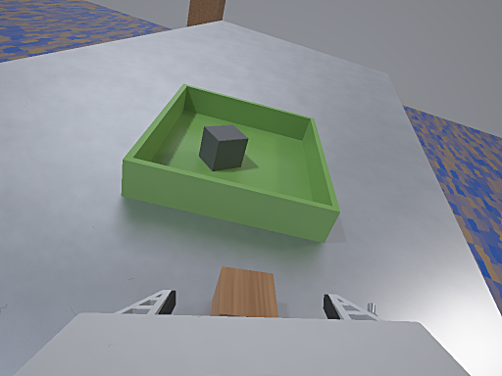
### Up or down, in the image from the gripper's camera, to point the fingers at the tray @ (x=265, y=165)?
up

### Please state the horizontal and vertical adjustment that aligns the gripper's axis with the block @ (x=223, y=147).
left by 2.7 centimetres / up by 7.7 centimetres

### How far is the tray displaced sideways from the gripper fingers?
right by 1.5 centimetres

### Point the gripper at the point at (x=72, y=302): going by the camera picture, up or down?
down

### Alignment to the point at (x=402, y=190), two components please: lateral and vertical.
right by 18.5 centimetres / up by 2.4 centimetres

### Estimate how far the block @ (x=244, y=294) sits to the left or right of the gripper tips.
left by 0.3 centimetres

